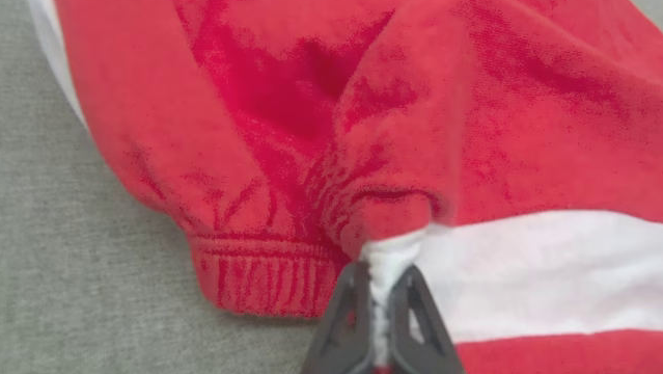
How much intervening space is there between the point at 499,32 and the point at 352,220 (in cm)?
6.8

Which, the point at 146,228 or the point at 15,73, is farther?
the point at 15,73

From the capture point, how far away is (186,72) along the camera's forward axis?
124 millimetres

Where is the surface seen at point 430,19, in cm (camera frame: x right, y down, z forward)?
(2.4, -4.0, 12.4)

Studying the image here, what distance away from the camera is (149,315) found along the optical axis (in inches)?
4.80

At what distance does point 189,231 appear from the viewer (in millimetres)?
115

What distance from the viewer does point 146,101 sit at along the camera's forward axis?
0.12 meters

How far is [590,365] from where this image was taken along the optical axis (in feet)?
0.39

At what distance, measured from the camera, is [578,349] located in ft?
0.40

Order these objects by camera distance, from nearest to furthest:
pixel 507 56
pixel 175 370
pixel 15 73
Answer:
1. pixel 175 370
2. pixel 507 56
3. pixel 15 73

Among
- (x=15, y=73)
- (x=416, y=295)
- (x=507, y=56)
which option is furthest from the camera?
(x=15, y=73)

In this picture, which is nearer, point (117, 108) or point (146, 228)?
point (117, 108)

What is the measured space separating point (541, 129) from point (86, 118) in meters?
0.12

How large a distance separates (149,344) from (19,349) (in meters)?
0.03

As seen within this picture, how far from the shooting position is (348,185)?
0.364ft

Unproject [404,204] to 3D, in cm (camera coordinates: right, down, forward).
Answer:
(1.5, 0.4, 10.6)

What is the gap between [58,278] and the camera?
126 millimetres

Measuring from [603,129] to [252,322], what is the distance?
11.9cm

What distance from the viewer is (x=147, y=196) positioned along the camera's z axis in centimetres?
11.5

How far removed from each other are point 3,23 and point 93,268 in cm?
11.6

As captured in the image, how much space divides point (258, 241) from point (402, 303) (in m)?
0.04

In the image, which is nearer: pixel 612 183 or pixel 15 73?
pixel 612 183

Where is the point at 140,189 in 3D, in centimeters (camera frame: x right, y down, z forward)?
(-4.1, 0.1, 11.6)
